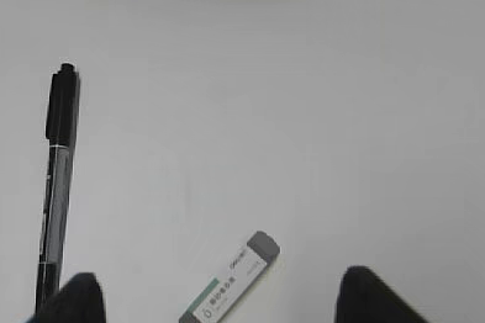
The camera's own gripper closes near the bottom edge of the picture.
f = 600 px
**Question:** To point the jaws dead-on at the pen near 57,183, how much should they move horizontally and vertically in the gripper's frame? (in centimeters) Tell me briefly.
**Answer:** You'd move 8.4 centimeters to the left and 5.5 centimeters down.

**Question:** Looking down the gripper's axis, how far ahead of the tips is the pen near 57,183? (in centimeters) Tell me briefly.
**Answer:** Around 19.5 centimeters to go.

